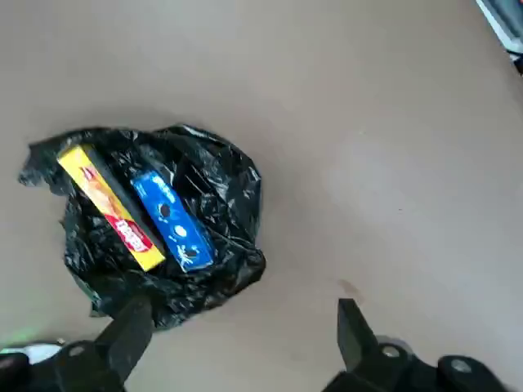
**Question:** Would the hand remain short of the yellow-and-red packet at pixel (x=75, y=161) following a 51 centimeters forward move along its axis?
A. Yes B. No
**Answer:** B

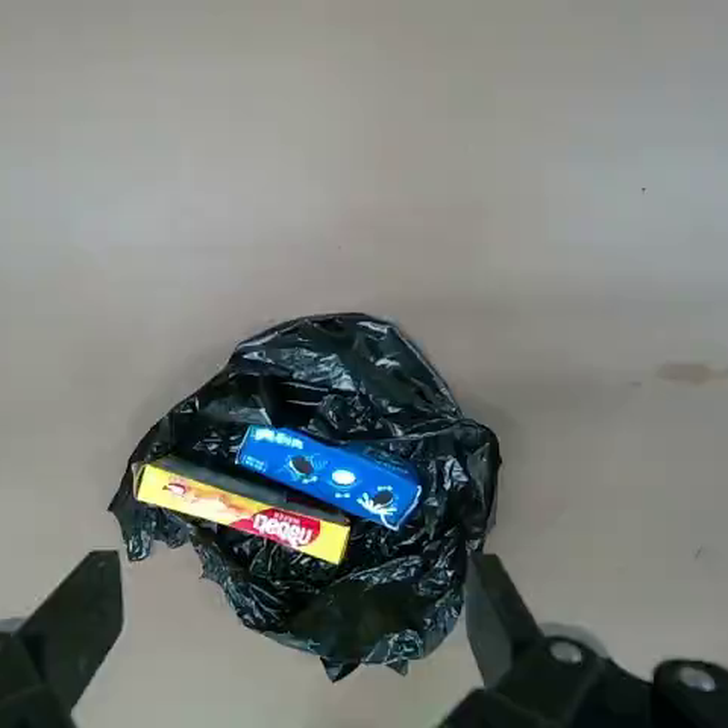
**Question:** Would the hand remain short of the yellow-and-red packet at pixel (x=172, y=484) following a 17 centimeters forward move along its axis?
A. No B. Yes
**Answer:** B

